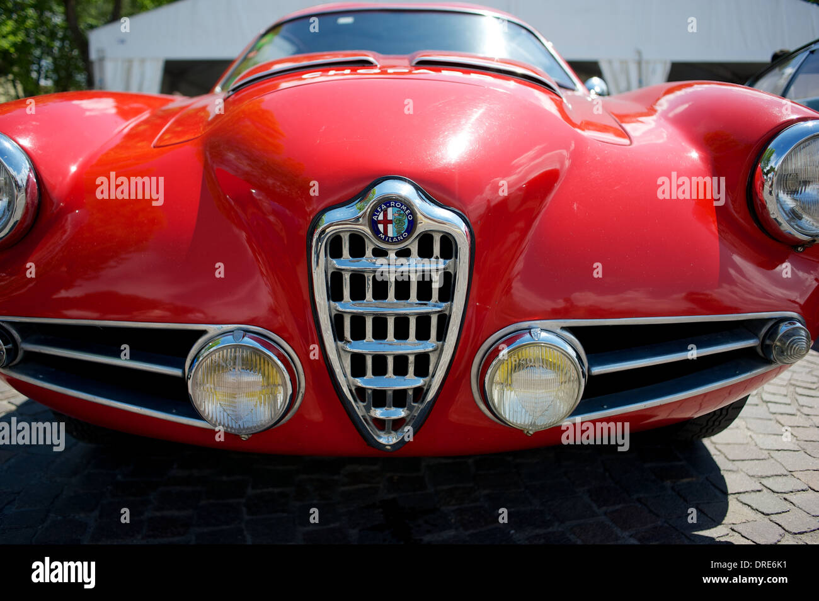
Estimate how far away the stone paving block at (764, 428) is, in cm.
245.7
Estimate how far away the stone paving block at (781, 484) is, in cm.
199.1
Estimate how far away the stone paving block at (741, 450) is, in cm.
223.4
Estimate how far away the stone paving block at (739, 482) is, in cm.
200.6
